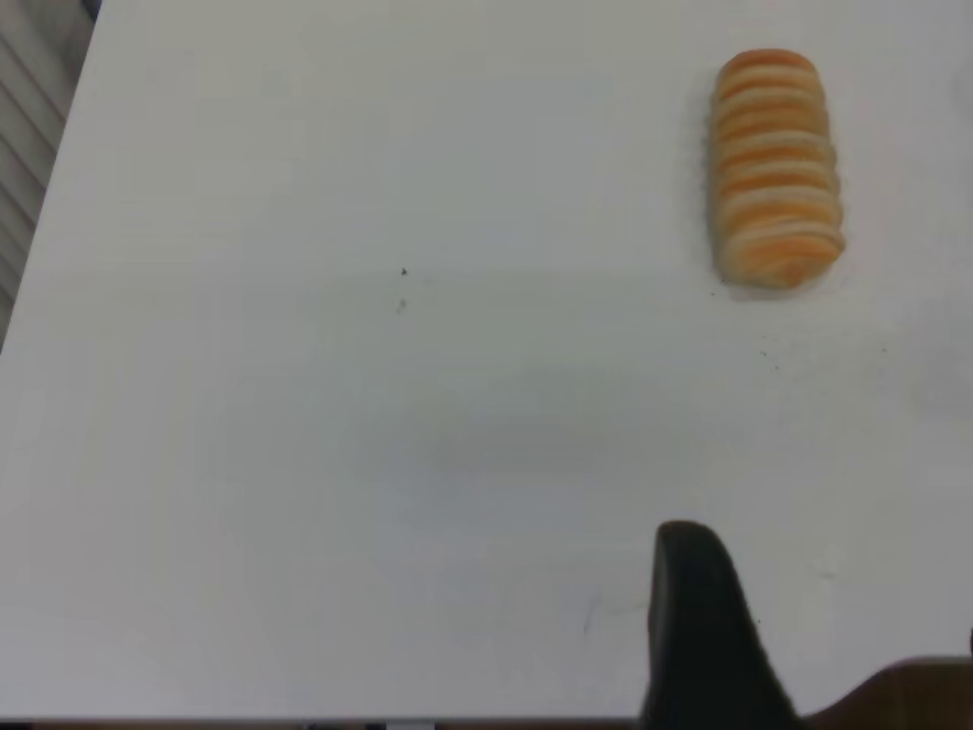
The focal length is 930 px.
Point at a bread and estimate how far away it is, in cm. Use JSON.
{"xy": [776, 181], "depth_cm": 47.5}
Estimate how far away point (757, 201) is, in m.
0.47
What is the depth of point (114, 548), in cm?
44.9
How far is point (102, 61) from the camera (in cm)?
58.9
